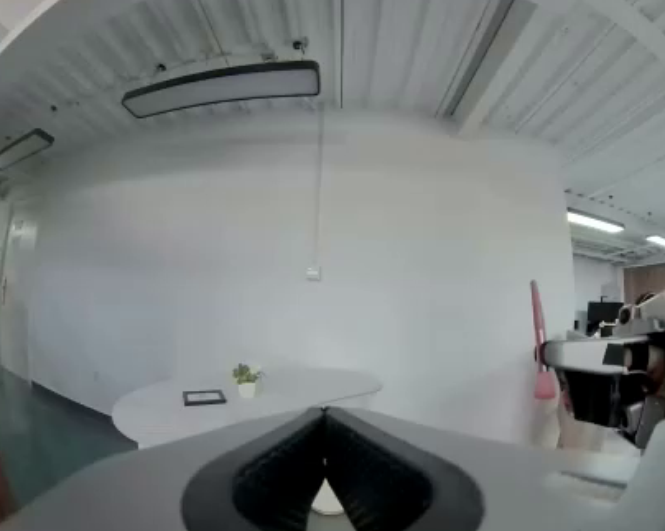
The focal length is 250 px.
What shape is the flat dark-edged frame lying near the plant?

The frame is rectangular.

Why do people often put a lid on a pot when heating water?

A lid keeps the heat in, so the water boils faster.

how far away is pixel <191, 354> from the camera in this shot
Answer in centimeters.

150

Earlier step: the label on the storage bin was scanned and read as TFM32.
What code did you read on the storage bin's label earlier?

The storage bin's label read TFM32.

depth from camera for the long lamp located at <219, 87>
Answer in centimeters.

115

What's the camera's distance to pixel <412, 354> (centimeters)?

148

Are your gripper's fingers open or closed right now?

My gripper's fingers look closed, with their tips together.

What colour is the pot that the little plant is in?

The plant's pot is white.

